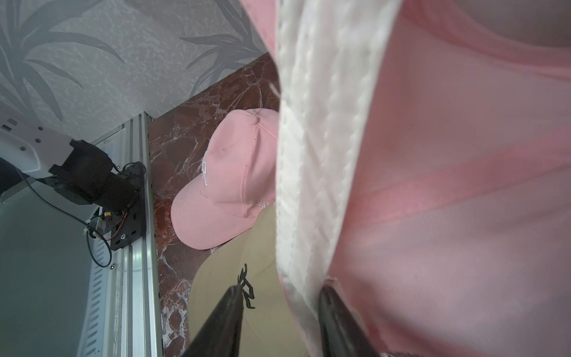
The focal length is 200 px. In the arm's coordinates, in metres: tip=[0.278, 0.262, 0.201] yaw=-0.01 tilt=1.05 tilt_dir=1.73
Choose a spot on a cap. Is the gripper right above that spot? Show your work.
Cap: pixel (217, 207)
Where the gripper would land: (322, 309)
Error right in the picture ≈ -0.147 m
Error up in the picture ≈ 0.128 m
Picture right, in the arm's axes = (cos(yaw), sin(yaw)) = (cos(-0.01), sin(-0.01)) = (1.000, -0.010)
Picture up, in the arm's axes = (-sin(yaw), cos(yaw)) = (0.010, 1.000)
Move = error right × picture right + error up × picture up = -0.147 × (1.000, -0.010) + 0.128 × (0.010, 1.000) = (-0.146, 0.129) m
Target = tip + move = (0.278, 0.262) + (-0.146, 0.129) = (0.132, 0.391) m
Length of the move = √((-0.146)² + 0.129²) = 0.195 m
Lined up (within 0.02 m)? 0.195 ≥ 0.02, so no
